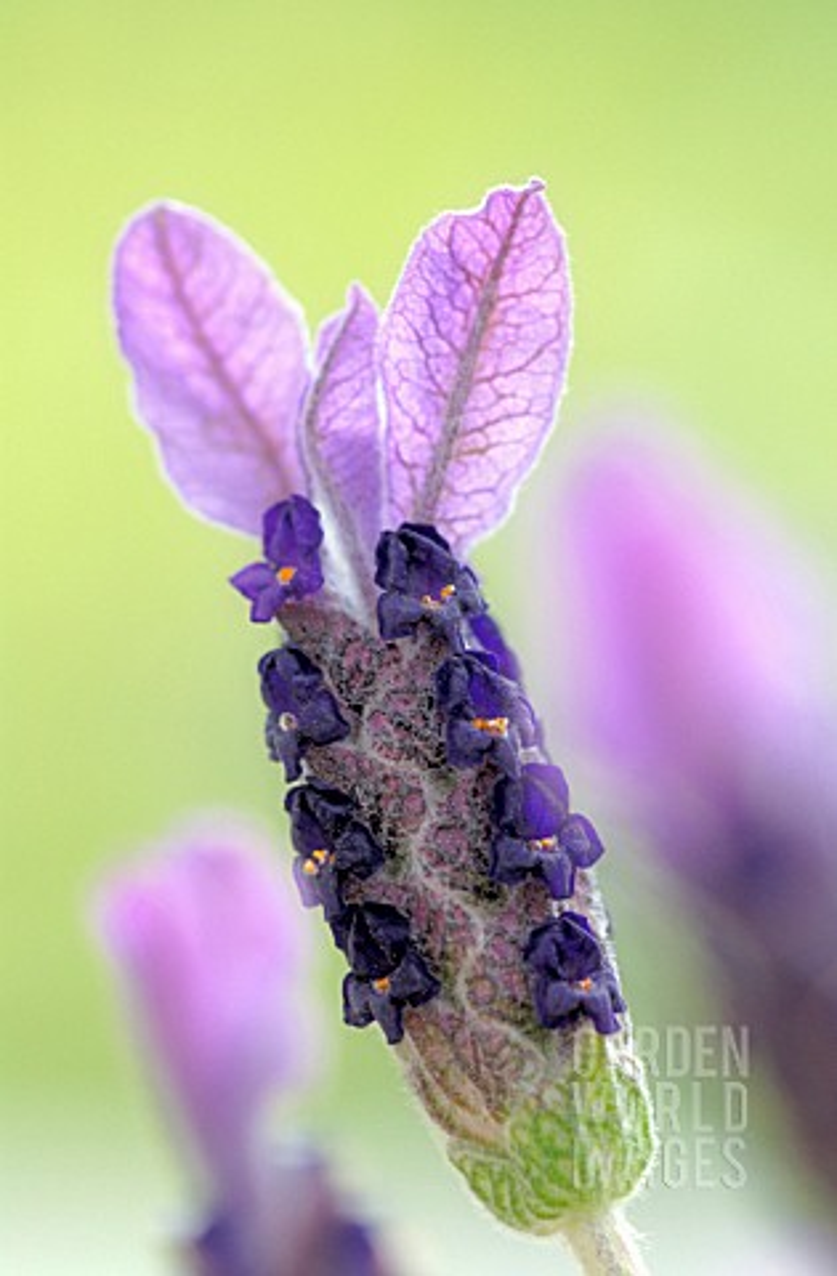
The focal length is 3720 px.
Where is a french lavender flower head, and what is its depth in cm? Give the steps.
Position in the image: (410, 668)
Endpoints: (211, 221), (593, 1266)
Size in the image = √((593 − 211)² + (1266 − 221)²) = 1113 px
Physical size ≈ 4.9 cm
Depth = focal length × physical size / size in the image = 3720 × 4.9 / 1113 = 16.4 cm
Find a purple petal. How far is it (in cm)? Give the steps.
Position in the image: (213, 982)
Endpoints: (192, 828), (237, 1189)
Size in the image = √((237 − 192)² + (1189 − 828)²) = 364 px
Physical size ≈ 1.8 cm
Depth = focal length × physical size / size in the image = 3720 × 1.8 / 364 = 18.4 cm
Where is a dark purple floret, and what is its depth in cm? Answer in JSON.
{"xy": [328, 849], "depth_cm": 16.2}
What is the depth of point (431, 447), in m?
0.170
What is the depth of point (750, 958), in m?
0.155
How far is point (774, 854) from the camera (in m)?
0.157
